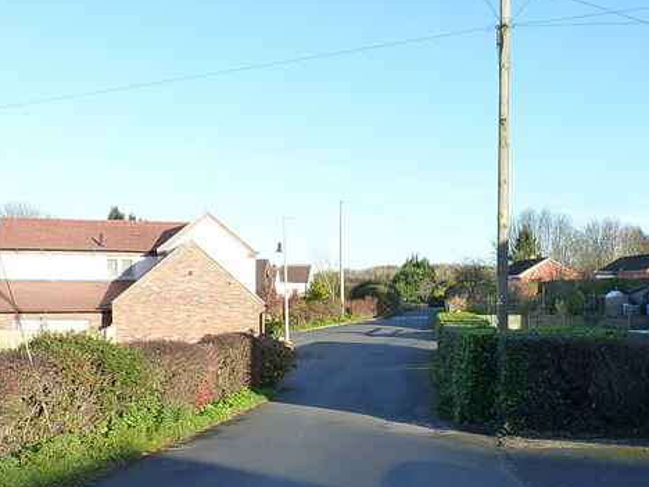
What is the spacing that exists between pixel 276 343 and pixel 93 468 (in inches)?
489

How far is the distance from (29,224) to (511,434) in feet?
138

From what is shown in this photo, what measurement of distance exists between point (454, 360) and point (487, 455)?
4875 millimetres

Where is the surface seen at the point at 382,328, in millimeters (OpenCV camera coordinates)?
(3955, 5812, 56263)

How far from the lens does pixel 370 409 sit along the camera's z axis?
17407 mm

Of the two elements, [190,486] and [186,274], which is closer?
[190,486]

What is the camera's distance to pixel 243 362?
19.8 m

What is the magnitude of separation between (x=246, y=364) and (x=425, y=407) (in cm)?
477

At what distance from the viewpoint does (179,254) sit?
35126 millimetres

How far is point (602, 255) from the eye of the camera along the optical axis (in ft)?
254

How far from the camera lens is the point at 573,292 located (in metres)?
46.9

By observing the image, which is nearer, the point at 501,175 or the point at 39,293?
the point at 501,175

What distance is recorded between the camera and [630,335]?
12703mm

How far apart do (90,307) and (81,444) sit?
33.8 meters

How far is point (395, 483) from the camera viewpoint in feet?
31.3

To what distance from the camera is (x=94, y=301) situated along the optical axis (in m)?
44.7

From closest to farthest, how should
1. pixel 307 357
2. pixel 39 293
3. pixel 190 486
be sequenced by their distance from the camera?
1. pixel 190 486
2. pixel 307 357
3. pixel 39 293

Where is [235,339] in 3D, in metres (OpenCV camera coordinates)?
(-2.13, 2.31, 19.94)

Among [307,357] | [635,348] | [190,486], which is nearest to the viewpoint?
[190,486]

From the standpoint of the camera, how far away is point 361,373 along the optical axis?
26183 mm

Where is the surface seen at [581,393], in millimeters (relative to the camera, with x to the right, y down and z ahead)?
(3974, 2313, 12383)

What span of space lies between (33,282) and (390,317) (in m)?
38.3

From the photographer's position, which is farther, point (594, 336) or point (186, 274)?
point (186, 274)
